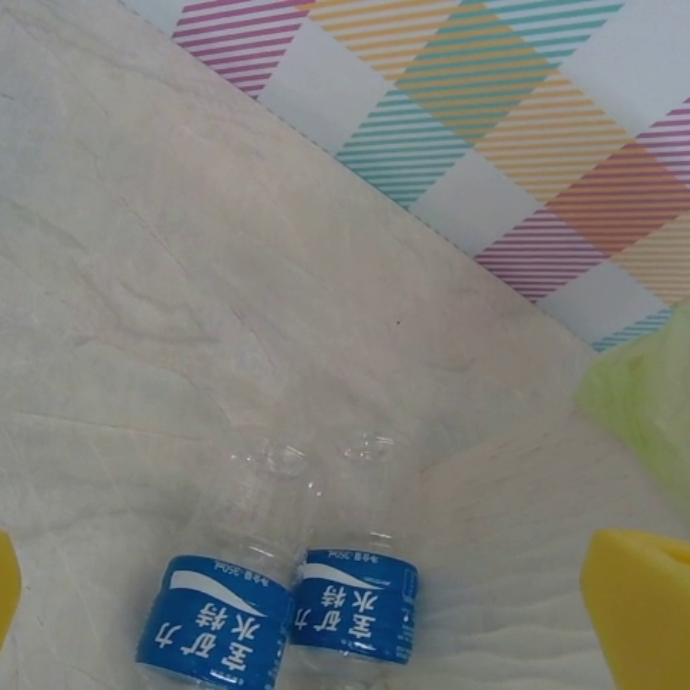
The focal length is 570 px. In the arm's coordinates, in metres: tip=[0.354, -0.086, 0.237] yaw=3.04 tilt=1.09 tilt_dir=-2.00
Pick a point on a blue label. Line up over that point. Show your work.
Blue label: at (214, 628)
Where the gripper would land: (43, 639)
Offset right in the picture: about 0.055 m
Offset up in the picture: about 0.003 m
Picture right, in the arm's axes = (cos(yaw), sin(yaw)) = (cos(3.04), sin(3.04)) = (-0.995, 0.101)
Picture up, in the arm's axes = (-sin(yaw), cos(yaw)) = (-0.101, -0.995)
Move = offset right * picture right + offset up * picture up = 0.055 * (-0.995, 0.101) + 0.003 * (-0.101, -0.995) = (-0.055, 0.003) m
Target = tip + move = (0.354, -0.086) + (-0.055, 0.003) = (0.299, -0.083) m
Distance to move = sqrt((-0.055)^2 + 0.003^2) = 0.055 m
Lined up before the move (within 0.02 m)? 0.055 >= 0.02, so no
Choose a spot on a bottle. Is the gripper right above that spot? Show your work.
Bottle: at (352, 631)
Where the gripper would land: (43, 639)
Offset right in the picture: about 0.127 m
Offset up in the picture: about 0.004 m
Picture right, in the arm's axes = (cos(yaw), sin(yaw)) = (cos(3.04), sin(3.04)) = (-0.995, 0.101)
Picture up, in the arm's axes = (-sin(yaw), cos(yaw)) = (-0.101, -0.995)
Move = offset right * picture right + offset up * picture up = 0.127 * (-0.995, 0.101) + 0.004 * (-0.101, -0.995) = (-0.127, 0.009) m
Target = tip + move = (0.354, -0.086) + (-0.127, 0.009) = (0.227, -0.077) m
Distance to move = sqrt((-0.127)^2 + 0.009^2) = 0.127 m
Lined up (within 0.02 m)? 0.127 >= 0.02, so no
